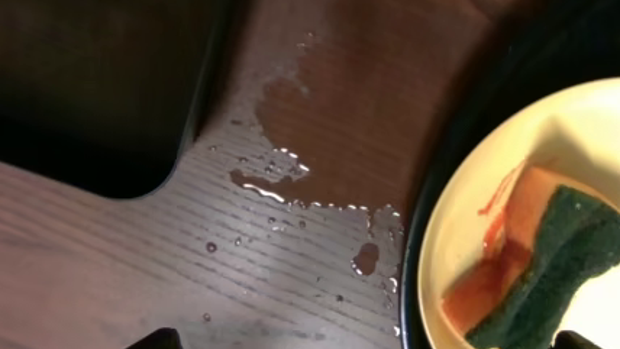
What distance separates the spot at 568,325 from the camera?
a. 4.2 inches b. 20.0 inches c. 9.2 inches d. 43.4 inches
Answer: c
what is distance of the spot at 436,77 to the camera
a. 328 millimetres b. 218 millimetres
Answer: b
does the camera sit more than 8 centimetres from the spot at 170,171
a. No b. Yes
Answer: b
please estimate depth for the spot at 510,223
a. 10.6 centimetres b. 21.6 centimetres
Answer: b
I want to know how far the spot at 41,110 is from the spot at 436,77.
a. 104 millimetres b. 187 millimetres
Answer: b
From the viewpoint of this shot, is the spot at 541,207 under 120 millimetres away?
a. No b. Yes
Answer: a
